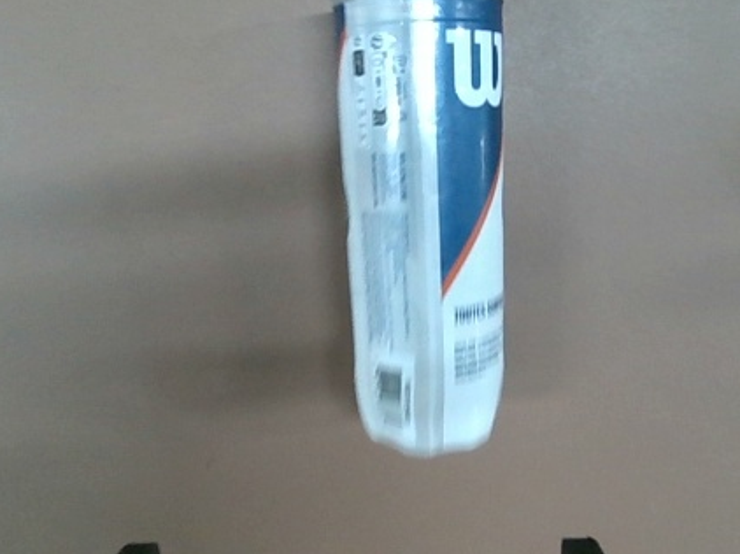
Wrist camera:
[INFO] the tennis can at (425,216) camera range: 11 inches.
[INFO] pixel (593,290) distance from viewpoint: 14 inches.
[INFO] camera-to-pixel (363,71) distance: 11 inches.
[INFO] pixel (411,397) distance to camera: 12 inches.
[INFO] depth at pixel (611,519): 16 inches.
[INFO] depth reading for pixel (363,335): 13 inches.
